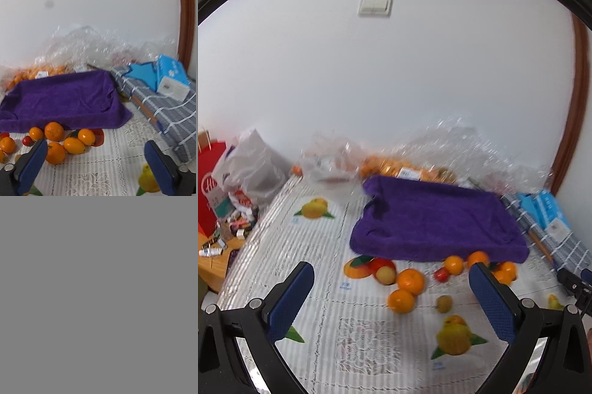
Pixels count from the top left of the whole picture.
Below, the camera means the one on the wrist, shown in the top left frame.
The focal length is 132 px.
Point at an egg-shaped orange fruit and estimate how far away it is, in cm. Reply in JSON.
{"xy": [73, 146], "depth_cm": 23.7}
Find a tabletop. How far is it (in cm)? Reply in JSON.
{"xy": [93, 184], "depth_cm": 19.7}
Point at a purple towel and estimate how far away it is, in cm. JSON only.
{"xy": [59, 96], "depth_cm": 39.0}
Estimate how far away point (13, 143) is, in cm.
25.2
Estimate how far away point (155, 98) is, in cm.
28.9
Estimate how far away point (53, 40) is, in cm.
48.5
